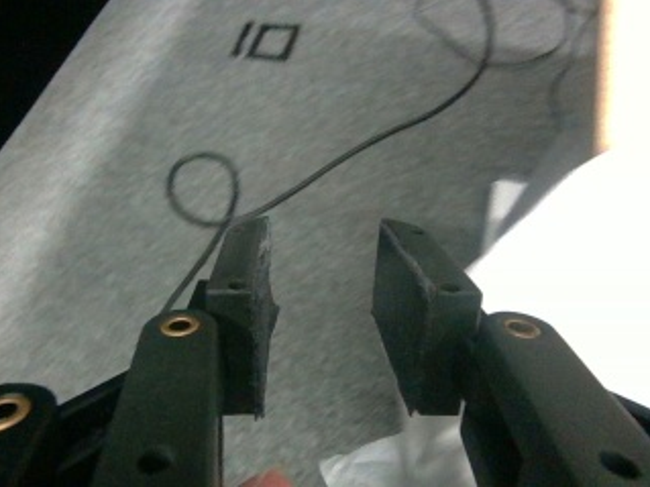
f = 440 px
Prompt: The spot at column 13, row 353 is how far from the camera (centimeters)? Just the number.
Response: 77.5

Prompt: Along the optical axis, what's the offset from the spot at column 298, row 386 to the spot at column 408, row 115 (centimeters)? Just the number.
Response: 21.7

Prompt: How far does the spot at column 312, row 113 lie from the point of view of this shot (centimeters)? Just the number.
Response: 96.2

